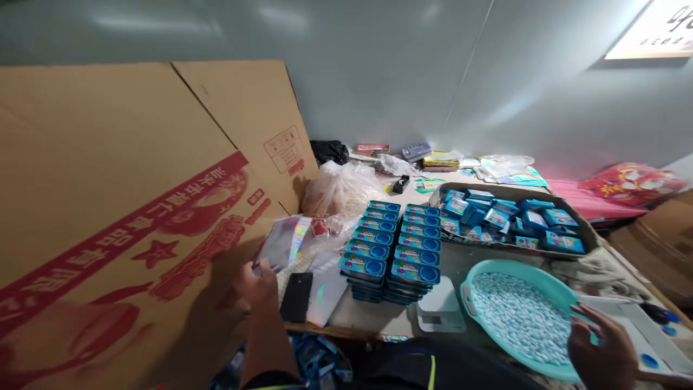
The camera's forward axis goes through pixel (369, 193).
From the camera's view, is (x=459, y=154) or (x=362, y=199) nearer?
(x=362, y=199)

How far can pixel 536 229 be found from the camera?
701 millimetres

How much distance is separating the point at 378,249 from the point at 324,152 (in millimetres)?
921

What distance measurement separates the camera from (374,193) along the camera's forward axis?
86.9 centimetres

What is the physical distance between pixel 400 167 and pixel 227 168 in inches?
32.51

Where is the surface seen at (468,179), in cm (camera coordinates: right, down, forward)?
(61.3, -11.8, 107.3)

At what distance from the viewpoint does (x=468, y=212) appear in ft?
2.326

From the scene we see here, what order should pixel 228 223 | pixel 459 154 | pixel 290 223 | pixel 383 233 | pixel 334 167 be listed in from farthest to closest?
pixel 459 154, pixel 334 167, pixel 290 223, pixel 228 223, pixel 383 233

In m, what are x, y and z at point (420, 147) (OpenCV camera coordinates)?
(0.326, -0.391, 1.111)

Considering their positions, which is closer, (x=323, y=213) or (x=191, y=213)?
(x=191, y=213)

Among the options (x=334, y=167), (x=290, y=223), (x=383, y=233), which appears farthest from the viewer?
(x=334, y=167)

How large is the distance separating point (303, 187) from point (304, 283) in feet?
1.705

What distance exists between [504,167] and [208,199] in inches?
58.66

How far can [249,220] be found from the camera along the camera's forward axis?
53.4cm

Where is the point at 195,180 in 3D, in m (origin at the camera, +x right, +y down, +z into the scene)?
(-0.374, -0.036, 0.369)

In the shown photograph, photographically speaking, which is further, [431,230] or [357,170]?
[357,170]

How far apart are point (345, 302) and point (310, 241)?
30.8cm

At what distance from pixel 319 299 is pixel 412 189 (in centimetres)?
78.3

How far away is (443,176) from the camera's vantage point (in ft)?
3.635

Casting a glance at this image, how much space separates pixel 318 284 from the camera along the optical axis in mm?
621

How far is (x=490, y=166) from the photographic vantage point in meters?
1.135

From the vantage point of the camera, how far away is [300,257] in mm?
685

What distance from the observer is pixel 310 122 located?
117.5 centimetres
